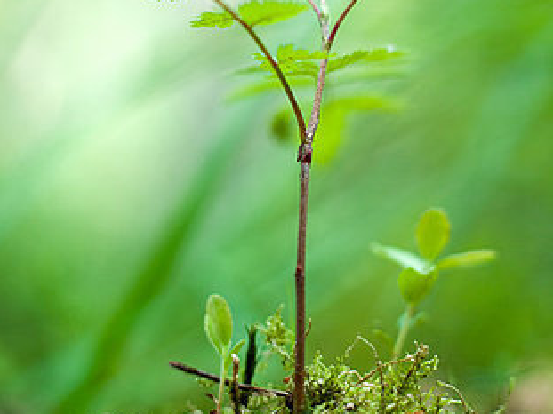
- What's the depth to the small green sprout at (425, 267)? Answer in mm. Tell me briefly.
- Around 208 mm.
